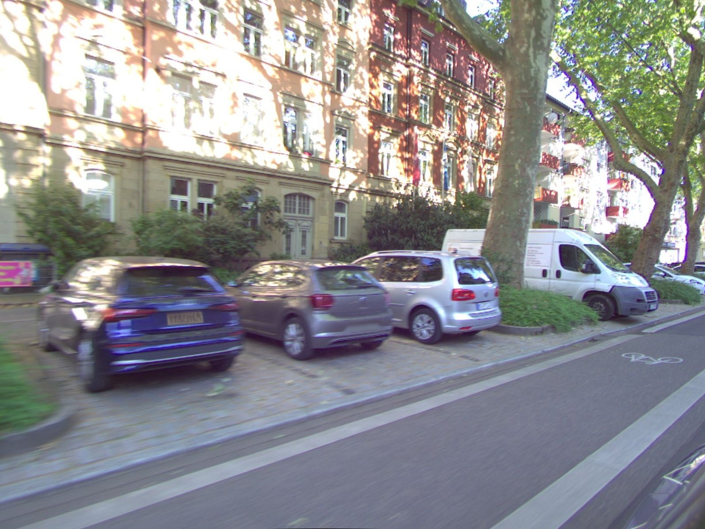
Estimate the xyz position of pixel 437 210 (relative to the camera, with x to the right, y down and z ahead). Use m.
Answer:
(4.12, -2.53, 21.54)

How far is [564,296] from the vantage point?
10.6 metres

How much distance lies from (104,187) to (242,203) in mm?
5069

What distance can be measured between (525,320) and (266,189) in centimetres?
1208

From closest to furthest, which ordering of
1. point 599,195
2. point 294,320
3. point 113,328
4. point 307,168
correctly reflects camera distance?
point 113,328 < point 294,320 < point 307,168 < point 599,195

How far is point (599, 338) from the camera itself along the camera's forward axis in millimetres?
9302

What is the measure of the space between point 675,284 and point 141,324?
2039 cm

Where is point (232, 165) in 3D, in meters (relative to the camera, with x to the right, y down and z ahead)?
(-4.74, -3.75, 16.95)

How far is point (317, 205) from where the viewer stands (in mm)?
20155

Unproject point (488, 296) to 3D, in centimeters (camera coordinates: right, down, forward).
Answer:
(244, 54, 804)

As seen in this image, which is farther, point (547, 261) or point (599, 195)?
point (599, 195)

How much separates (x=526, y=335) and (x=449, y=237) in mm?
6723

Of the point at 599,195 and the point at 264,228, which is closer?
the point at 264,228

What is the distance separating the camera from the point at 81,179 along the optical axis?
1400cm

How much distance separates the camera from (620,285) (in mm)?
11606

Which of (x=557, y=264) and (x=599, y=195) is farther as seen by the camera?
(x=599, y=195)

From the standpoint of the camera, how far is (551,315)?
9.60 metres

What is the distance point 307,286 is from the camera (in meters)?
6.42

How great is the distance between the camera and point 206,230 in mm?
13602

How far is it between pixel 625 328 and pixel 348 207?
1410 cm

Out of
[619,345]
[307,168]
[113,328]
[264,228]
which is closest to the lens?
[113,328]

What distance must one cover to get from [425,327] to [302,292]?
2.69 m

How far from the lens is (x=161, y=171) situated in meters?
15.2
